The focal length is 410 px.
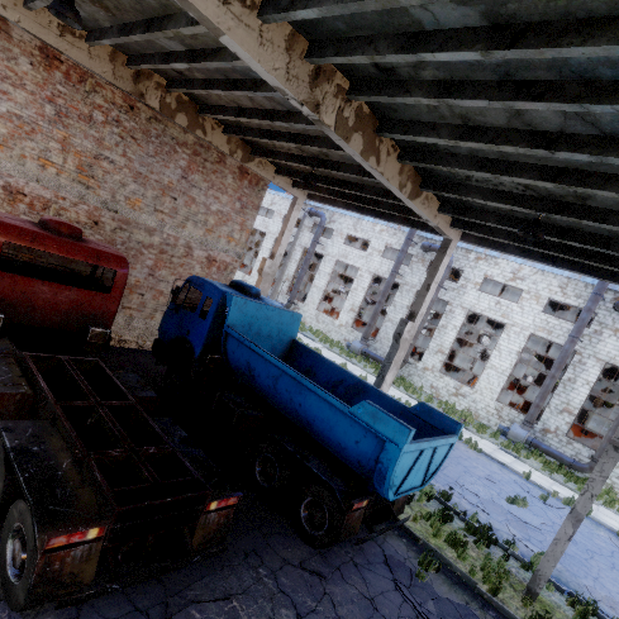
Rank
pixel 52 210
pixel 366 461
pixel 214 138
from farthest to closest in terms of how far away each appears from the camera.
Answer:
1. pixel 214 138
2. pixel 52 210
3. pixel 366 461

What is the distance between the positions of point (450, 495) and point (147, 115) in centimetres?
1506

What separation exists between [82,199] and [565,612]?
55.3 ft

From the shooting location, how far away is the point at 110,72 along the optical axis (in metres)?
11.1

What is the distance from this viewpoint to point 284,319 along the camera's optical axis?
1221 centimetres

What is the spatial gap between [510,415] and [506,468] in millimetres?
8531

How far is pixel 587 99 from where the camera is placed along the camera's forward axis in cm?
505

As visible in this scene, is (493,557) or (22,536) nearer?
(22,536)

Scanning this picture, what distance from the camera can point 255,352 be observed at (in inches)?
390

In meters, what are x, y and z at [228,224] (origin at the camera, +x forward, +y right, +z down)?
(15.96, -3.10, -3.19)

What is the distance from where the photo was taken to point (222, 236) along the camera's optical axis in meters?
15.9

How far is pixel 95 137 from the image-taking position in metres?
12.0

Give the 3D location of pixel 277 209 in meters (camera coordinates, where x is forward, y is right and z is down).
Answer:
(44.95, -3.38, -10.59)

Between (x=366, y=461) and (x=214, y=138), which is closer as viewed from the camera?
(x=366, y=461)

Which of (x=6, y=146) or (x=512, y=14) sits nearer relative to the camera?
(x=512, y=14)

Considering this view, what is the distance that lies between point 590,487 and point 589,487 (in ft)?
0.08

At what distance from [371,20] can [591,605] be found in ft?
43.4

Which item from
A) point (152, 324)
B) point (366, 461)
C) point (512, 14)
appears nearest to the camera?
point (512, 14)

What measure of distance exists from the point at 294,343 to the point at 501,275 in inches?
855

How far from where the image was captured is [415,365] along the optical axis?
103ft

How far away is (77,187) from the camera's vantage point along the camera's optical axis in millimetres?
12114

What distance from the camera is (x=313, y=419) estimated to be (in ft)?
28.2

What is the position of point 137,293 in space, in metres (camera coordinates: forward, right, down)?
(14.35, -6.01, -0.52)
